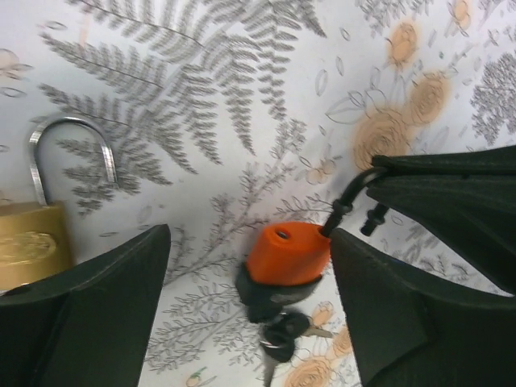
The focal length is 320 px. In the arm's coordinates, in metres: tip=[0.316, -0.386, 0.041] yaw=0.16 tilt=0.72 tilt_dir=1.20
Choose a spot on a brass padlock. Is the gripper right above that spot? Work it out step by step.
Brass padlock: at (35, 241)
Spot straight below the gripper: (234, 222)
Gap right in the image ~ -0.087 m
Gap up in the image ~ 0.008 m (as if seen from straight overhead; perspective puts the point's pixel below the landing spot)
Image right, in the arm's axes = (cos(yaw), sin(yaw)) = (cos(0.16), sin(0.16)) = (0.987, 0.159)
Image up, in the arm's axes = (-sin(yaw), cos(yaw)) = (-0.159, 0.987)
Move = gap right * image right + gap up * image up = -0.087 * (0.987, 0.159) + 0.008 * (-0.159, 0.987) = (-0.087, -0.006) m
New position = tip + move = (0.316, -0.386) + (-0.087, -0.006) = (0.229, -0.392) m
Distance to move = sqrt((-0.087)**2 + (-0.006)**2) = 0.087 m
Lined up (within 0.02 m)? 0.087 >= 0.02, so no
